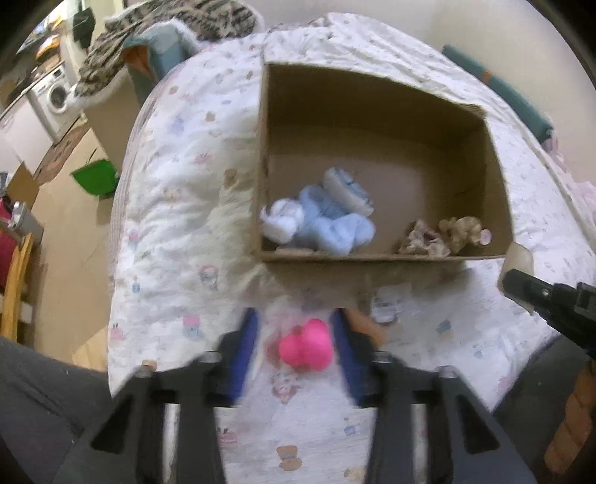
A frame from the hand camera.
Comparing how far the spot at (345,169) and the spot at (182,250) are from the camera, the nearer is the spot at (182,250).
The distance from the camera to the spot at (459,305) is 8.5 inches.
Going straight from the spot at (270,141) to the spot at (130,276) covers 8.8 inches.
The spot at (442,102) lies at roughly 7.1 inches from the camera.
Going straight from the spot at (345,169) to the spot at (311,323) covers 7.4 inches.
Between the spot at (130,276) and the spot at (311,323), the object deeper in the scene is the spot at (130,276).
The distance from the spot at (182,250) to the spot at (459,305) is 12.5 inches.
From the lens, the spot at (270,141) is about 10.1 inches away.
